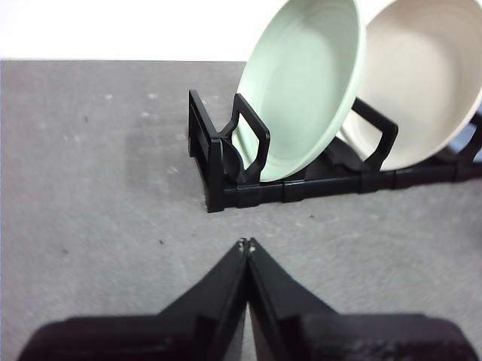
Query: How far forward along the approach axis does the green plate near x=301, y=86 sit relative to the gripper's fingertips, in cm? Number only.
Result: 25.1
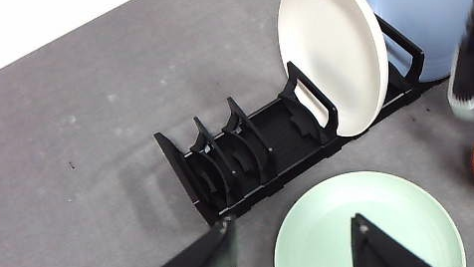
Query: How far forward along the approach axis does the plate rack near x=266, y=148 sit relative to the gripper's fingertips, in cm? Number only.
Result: 37.6
